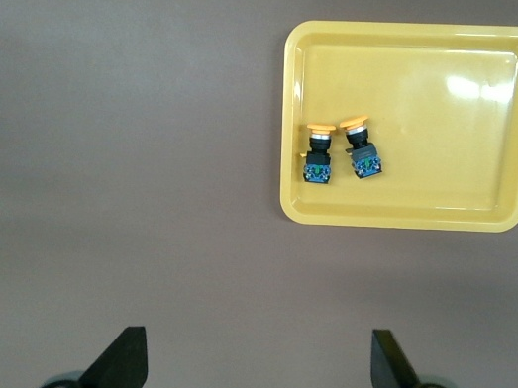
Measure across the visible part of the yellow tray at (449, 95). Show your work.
Real size ~ 26.7 cm
Edges: (410, 228), (418, 24)
Apparent size = sqrt((418 - 410)**2 + (228 - 24)**2) = 204 px
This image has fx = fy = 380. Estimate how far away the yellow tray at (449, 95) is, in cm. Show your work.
Depth = focal length * real size / apparent size = 380 * 26.7 / 204 = 49.7 cm
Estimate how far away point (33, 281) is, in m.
0.60
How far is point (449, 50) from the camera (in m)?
0.51
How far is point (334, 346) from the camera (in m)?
0.60
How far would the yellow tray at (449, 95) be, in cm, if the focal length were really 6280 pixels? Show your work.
Depth = focal length * real size / apparent size = 6280 * 26.7 / 204 = 821.9 cm
